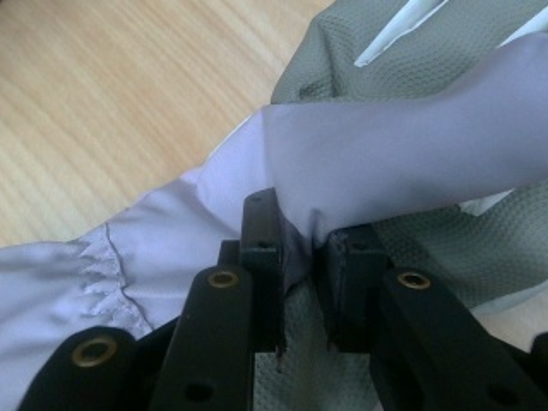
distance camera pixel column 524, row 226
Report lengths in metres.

0.089 m.

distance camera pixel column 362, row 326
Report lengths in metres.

0.078 m.

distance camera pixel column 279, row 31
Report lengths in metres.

0.155 m.

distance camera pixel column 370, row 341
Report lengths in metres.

0.076 m.

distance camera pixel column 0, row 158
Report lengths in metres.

0.157 m.

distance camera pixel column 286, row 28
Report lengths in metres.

0.155 m.

